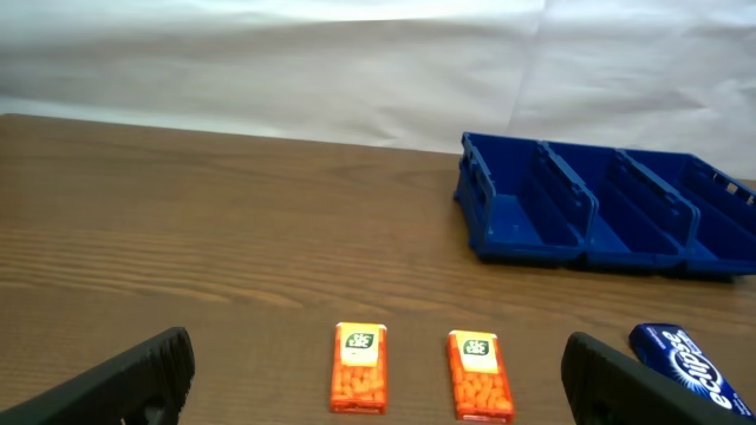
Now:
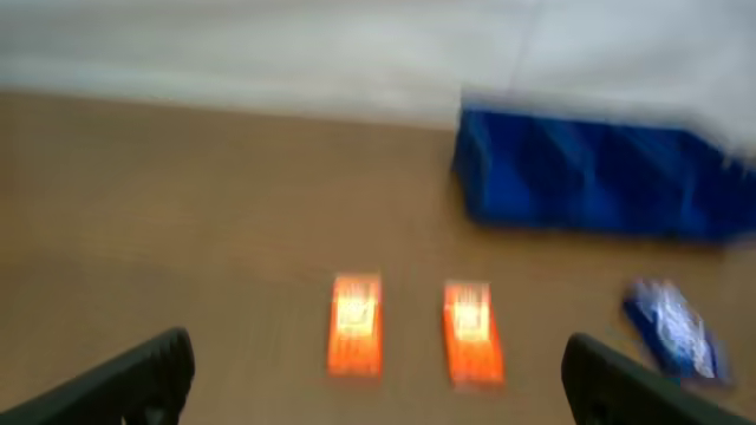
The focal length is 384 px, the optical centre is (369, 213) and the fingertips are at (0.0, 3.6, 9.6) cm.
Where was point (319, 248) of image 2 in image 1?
[319, 279]
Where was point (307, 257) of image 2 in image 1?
[307, 289]
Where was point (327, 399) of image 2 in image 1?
out of view
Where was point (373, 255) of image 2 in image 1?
[374, 287]
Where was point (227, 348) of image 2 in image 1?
[224, 384]
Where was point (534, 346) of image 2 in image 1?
[545, 382]
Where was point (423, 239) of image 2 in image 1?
[427, 270]
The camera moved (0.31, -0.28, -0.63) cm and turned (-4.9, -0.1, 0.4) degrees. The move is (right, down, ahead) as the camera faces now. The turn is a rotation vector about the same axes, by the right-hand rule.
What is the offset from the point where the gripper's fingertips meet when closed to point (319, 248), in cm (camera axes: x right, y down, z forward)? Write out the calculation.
In image 1: (319, 279)
Lens distortion: small
Corrected for the turn = (319, 279) rotated by (4.9, 0.1, -0.4) degrees = (321, 246)
Shift in x = 321 - 319 = 2 px, too small to triangulate
Estimated depth ~ 33.9 cm
Right of the camera = (x - centre x) * depth / focal length = (319 - 369) * 33.9 / 384 = -4.4 cm
Down from the camera = (y - centre y) * depth / focal length = (248 - 213) * 33.9 / 384 = 3.1 cm
From the fingertips = (right, down, depth) - fingertips = (-4.4, 3.1, 33.9) - (0.0, 3.6, 9.6) = (-4.4, -0.5, 24.3) cm
Between the fingers? no
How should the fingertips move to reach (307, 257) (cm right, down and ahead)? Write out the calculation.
In image 1: (307, 289)
Lens distortion: small
Corrected for the turn = (307, 289) rotated by (4.9, 0.1, -0.4) degrees = (309, 256)
Shift in x = 309 - 307 = 2 px, too small to triangulate
Estimated depth ~ 33.0 cm
Right of the camera = (x - centre x) * depth / focal length = (307 - 369) * 33.0 / 384 = -5.3 cm
Down from the camera = (y - centre y) * depth / focal length = (257 - 213) * 33.0 / 384 = 3.8 cm
From the fingertips = (right, down, depth) - fingertips = (-5.3, 3.8, 33.0) - (0.0, 3.6, 9.6) = (-5.3, 0.2, 23.4) cm
Between the fingers? no
